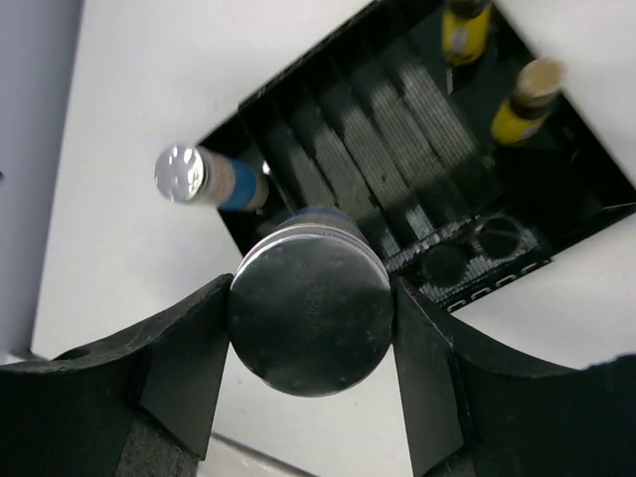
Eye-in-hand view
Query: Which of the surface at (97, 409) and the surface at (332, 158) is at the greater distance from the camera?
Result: the surface at (332, 158)
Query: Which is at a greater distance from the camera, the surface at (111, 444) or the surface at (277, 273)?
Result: the surface at (277, 273)
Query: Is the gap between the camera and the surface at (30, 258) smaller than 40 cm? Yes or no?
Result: no
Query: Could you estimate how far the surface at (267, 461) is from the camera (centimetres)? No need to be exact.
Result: 52 cm
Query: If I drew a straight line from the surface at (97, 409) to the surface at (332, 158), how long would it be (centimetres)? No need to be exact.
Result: 44 cm
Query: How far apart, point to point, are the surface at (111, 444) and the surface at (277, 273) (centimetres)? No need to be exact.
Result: 7 cm
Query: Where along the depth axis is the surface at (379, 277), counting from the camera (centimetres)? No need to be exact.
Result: 13 cm
